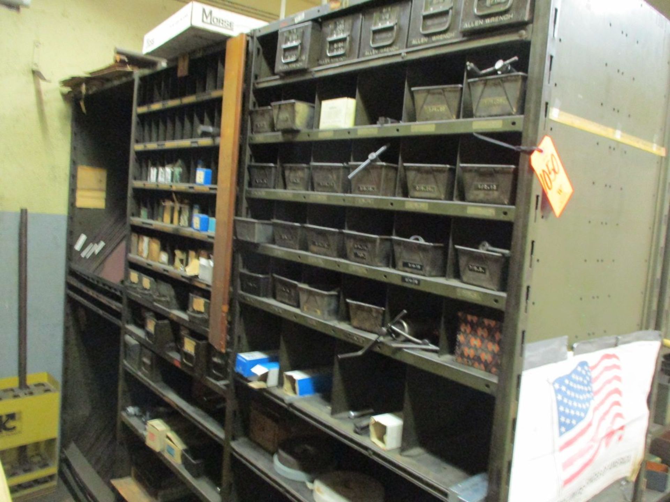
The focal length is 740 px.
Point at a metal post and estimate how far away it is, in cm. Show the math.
Pixel: (23, 298)
Opposite edges: (23, 388), (24, 207)
Span in the image = √((24 - 23)² + (388 - 207)²) = 181 px
Real span ≈ 81.9 cm
Distance = focal length × real span / span in the image = 740 × 81.9 / 181 = 334.8 cm
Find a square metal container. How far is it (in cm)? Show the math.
Pixel: (488, 183)
Opposite edges: (463, 179), (513, 187)
Span in the image = √((513 - 463)² + (187 - 179)²) = 51 px
Real span ≈ 10.6 cm
Distance = focal length × real span / span in the image = 740 × 10.6 / 51 = 153.8 cm
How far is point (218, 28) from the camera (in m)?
2.209
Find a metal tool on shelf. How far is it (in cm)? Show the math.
Pixel: (395, 338)
Opposite edges: (337, 355), (437, 346)
Span in the image = √((437 - 337)² + (355 - 346)²) = 100 px
Real span ≈ 23.0 cm
Distance = focal length × real span / span in the image = 740 × 23.0 / 100 = 170.2 cm
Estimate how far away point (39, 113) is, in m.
3.344
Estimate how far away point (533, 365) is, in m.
1.520
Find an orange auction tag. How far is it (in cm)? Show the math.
Pixel: (552, 175)
Opposite edges: (542, 139), (562, 211)
Span in the image = √((562 - 542)² + (211 - 139)²) = 75 px
Real span ≈ 15.1 cm
Distance = focal length × real span / span in the image = 740 × 15.1 / 75 = 149.0 cm
